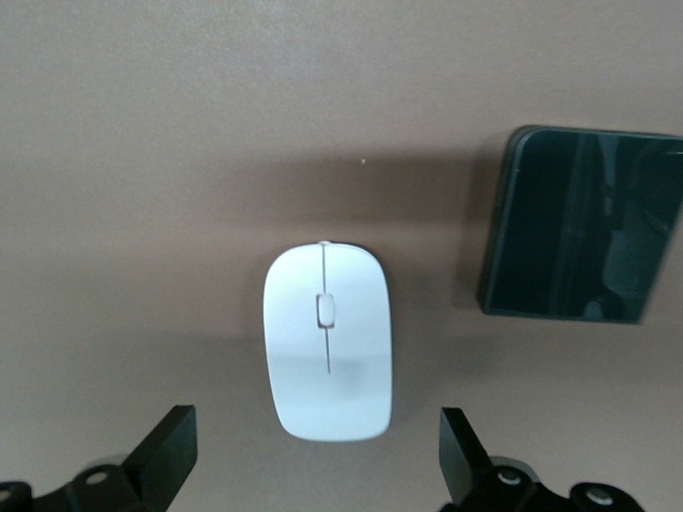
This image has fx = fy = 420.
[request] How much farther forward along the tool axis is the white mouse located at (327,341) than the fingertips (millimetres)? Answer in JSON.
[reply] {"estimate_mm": 33}
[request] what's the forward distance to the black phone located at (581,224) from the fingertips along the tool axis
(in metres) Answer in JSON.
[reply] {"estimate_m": 0.015}
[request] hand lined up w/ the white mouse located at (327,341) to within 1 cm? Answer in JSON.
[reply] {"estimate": false}
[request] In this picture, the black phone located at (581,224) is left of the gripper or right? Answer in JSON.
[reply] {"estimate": "right"}
